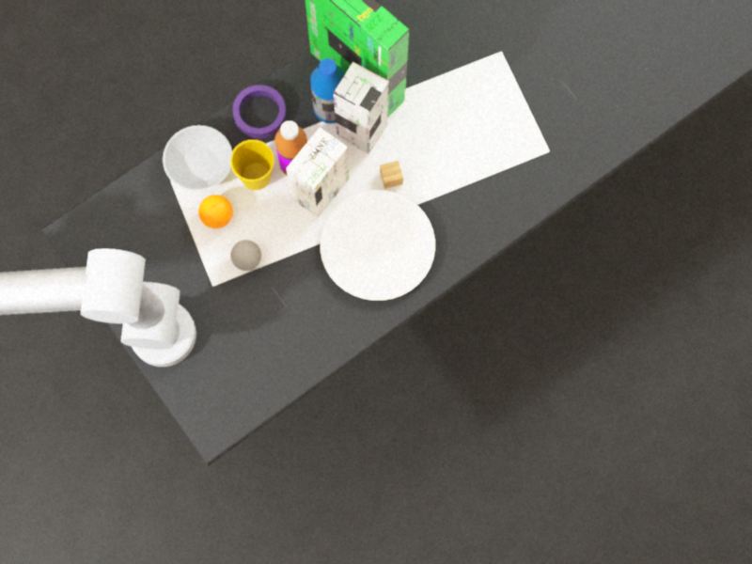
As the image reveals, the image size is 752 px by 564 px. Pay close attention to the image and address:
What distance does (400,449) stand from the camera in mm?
2992

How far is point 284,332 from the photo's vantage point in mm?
2396

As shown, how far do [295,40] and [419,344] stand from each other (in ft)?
2.690

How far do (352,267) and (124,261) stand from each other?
20.36 inches

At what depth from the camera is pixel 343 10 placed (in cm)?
222.2

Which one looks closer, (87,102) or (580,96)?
(580,96)

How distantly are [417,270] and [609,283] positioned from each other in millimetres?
829

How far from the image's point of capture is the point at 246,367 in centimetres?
237.9

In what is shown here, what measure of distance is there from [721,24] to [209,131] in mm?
1007

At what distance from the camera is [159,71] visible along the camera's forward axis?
10.592 feet

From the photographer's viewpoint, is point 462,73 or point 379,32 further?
point 462,73

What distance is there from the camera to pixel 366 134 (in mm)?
2393

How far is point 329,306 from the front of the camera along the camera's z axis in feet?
7.900

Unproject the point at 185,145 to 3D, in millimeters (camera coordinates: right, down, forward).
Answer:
(-356, -256, 2473)

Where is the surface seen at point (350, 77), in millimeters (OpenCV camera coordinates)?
(-45, -355, 2295)

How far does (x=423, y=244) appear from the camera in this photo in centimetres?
242.5

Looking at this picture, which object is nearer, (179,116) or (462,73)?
(462,73)
